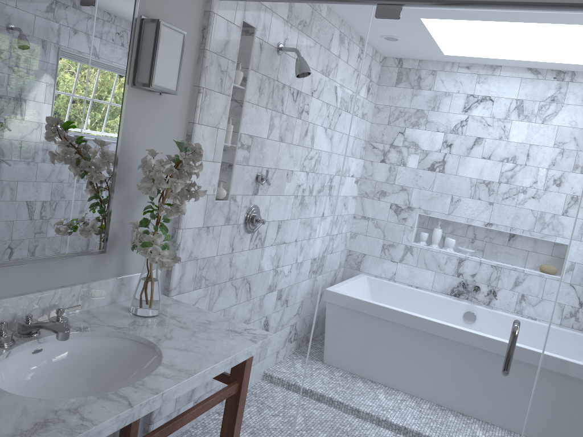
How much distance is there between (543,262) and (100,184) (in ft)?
16.6

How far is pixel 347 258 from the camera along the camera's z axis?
6132 millimetres

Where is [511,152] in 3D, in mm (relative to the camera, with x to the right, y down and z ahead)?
(2614, -788, 5998)

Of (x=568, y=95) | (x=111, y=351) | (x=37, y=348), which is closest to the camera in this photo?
(x=37, y=348)

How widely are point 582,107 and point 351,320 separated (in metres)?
3.77

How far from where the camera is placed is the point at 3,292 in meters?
1.63

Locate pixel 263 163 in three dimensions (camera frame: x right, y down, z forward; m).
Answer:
(-0.31, -0.60, 5.51)

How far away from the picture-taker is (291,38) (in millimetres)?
6128

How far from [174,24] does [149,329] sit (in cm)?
122

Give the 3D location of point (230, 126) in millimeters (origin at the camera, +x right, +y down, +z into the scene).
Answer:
(-678, -1018, 5591)

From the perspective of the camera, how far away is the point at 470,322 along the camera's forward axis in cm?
531

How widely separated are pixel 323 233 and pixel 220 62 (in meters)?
2.31

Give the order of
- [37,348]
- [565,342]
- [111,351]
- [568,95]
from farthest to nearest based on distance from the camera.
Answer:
[568,95]
[565,342]
[111,351]
[37,348]

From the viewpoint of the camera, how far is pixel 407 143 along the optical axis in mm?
6448

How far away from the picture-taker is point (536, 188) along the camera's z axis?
5757 millimetres

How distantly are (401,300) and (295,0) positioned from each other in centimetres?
418

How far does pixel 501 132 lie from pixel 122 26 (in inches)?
211

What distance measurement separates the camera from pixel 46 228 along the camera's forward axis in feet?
5.56

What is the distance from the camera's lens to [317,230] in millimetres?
5728

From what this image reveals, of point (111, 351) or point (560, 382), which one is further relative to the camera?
point (560, 382)

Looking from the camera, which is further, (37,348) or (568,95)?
(568,95)

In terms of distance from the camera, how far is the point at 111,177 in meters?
1.90

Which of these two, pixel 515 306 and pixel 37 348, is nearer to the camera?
pixel 37 348
